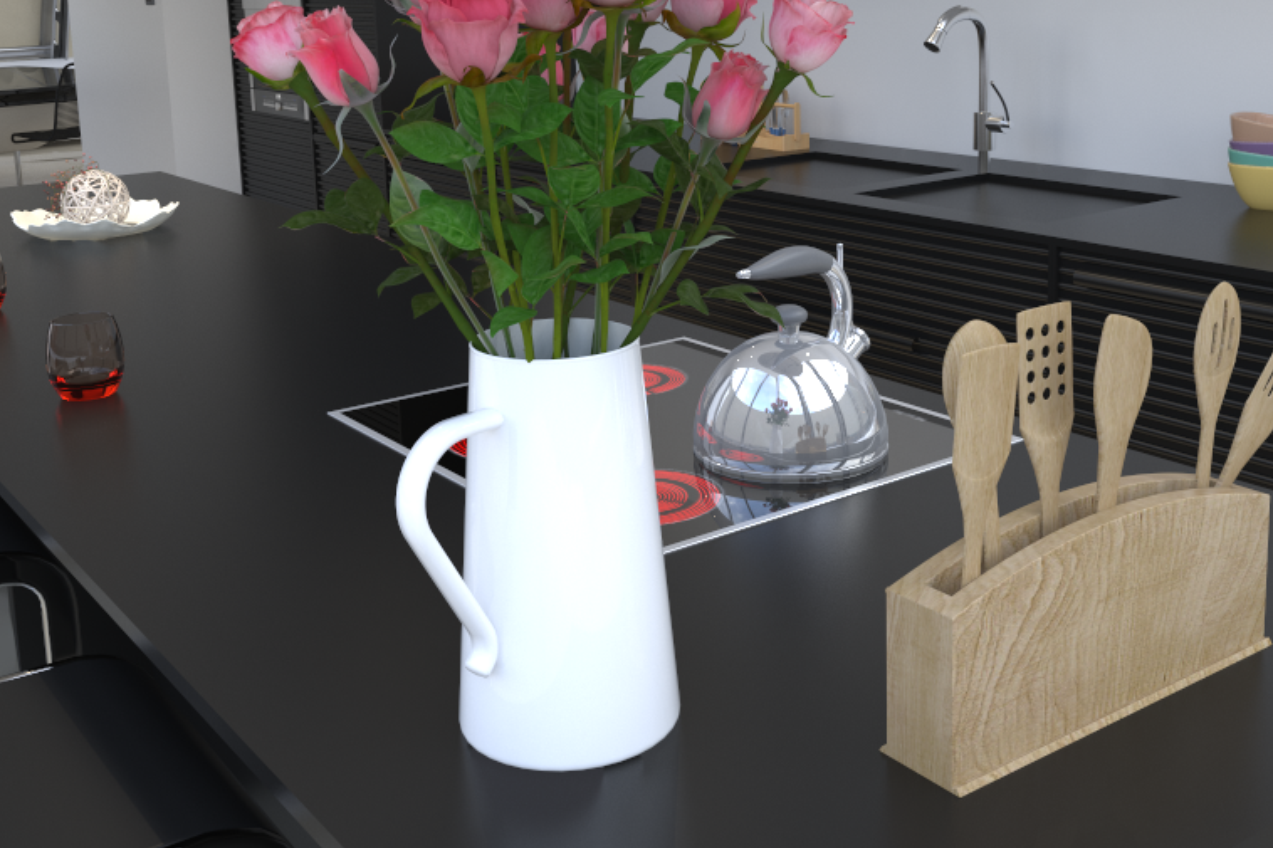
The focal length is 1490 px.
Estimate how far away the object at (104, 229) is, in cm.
327.8
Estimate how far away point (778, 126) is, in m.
4.361
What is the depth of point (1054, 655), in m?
1.055
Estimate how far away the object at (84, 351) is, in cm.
197.2
